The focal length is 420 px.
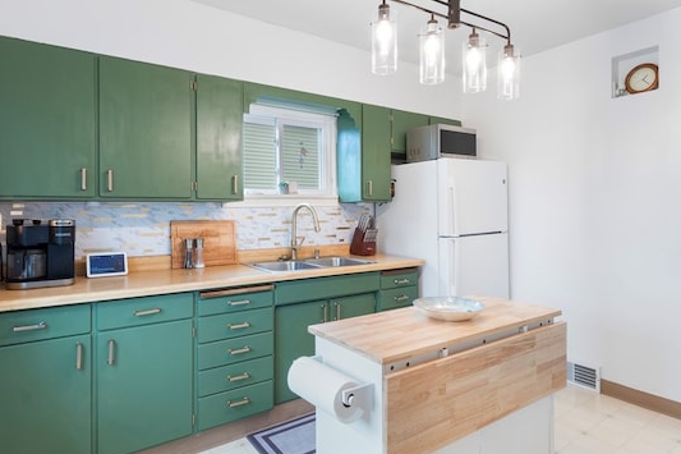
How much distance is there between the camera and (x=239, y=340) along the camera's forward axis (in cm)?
243

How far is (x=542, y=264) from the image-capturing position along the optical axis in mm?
3523

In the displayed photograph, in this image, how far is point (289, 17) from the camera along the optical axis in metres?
2.93

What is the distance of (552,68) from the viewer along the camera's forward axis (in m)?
3.45

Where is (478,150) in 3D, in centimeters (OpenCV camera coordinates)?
(132, -73, 403)

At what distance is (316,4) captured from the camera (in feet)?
8.97

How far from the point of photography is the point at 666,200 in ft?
9.27

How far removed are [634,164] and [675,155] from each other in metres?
0.23

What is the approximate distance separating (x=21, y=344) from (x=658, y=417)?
3.69 m

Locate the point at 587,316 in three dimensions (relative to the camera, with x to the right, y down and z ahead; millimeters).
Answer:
(1887, 683, 3260)

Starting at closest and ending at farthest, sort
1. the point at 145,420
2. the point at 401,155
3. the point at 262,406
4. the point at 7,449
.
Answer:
the point at 7,449 < the point at 145,420 < the point at 262,406 < the point at 401,155

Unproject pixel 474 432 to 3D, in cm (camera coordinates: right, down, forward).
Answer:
(52, 80, 166)

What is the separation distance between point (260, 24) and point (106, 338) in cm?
228

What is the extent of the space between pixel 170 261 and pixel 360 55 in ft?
7.41

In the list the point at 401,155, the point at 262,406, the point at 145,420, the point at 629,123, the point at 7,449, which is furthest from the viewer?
the point at 401,155

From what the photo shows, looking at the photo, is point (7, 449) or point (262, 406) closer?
point (7, 449)

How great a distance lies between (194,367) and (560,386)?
1.84 m

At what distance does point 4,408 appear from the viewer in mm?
1801

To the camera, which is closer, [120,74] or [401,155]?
[120,74]

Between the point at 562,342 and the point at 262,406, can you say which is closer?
the point at 562,342

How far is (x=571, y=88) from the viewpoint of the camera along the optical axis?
3317 millimetres

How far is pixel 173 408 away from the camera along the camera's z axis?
2212 millimetres

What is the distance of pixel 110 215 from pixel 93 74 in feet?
2.70
